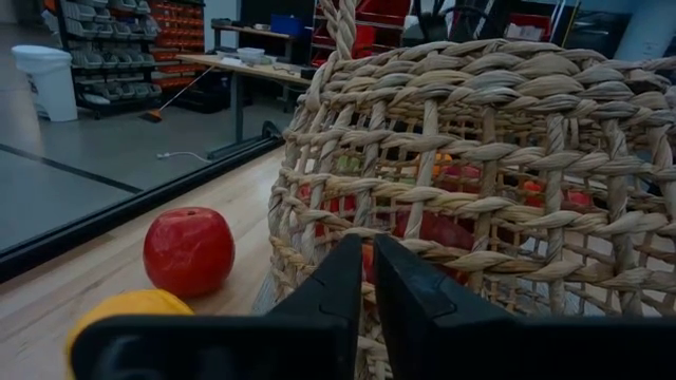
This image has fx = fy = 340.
Query: For a 10 cm opening, is the red apple at column 188, row 244 narrow enough?
Result: Yes.
Query: What's the camera's distance to the red apple at column 188, row 244, in centimeters?
Result: 28.3
